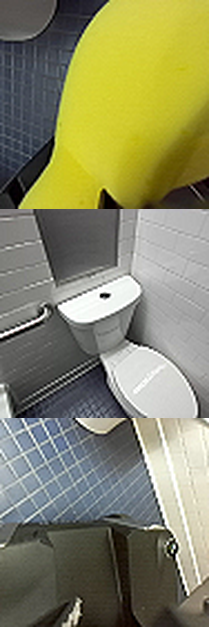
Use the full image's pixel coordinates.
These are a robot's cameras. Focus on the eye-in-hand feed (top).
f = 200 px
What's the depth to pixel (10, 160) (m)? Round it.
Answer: Somewhere near 0.86 m.
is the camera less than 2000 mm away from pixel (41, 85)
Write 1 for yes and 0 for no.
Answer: 1
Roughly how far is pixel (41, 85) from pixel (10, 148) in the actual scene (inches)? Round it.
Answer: Around 14 in.
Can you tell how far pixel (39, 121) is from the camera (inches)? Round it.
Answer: 30 in, roughly.
